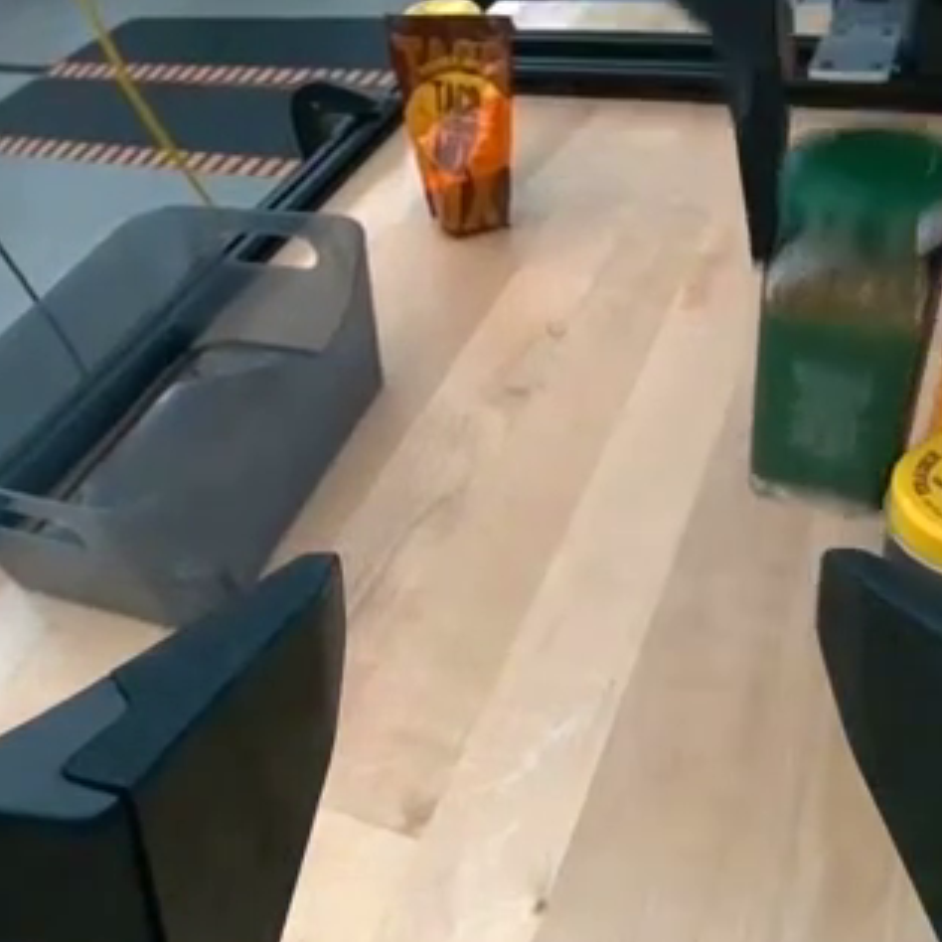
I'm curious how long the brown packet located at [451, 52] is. 5 inches.
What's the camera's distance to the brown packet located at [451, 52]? 21 inches.
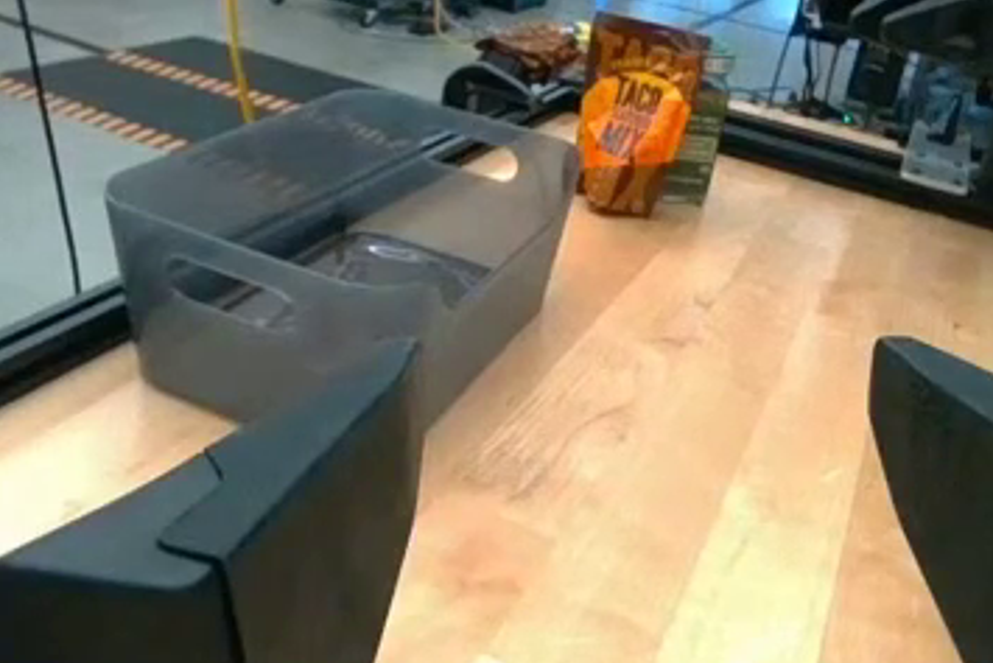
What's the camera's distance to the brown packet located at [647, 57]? 23 inches.
